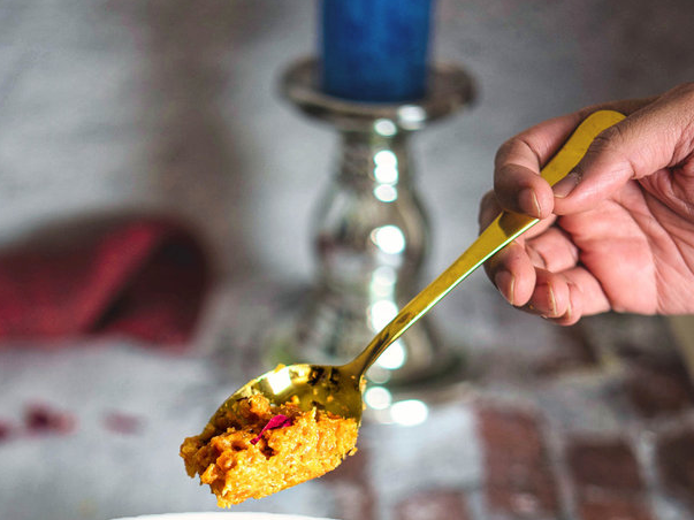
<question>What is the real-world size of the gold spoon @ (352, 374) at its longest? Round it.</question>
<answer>0.19 m</answer>
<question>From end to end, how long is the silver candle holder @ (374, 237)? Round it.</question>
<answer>0.16 m</answer>
